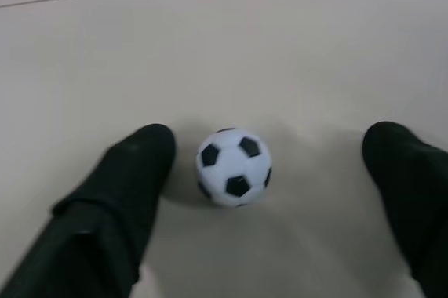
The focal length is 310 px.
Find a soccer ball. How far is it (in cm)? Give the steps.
Position in the image: (234, 159)
Opposite edges: (233, 129), (233, 206)
Apparent size = 206 - 129 = 77 px
Actual size: about 2.2 cm
Depth = focal length * actual size / apparent size = 310 * 2.2 / 77 = 8.9 cm
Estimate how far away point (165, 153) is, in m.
0.091
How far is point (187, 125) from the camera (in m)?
0.113
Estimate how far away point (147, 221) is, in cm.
7.6
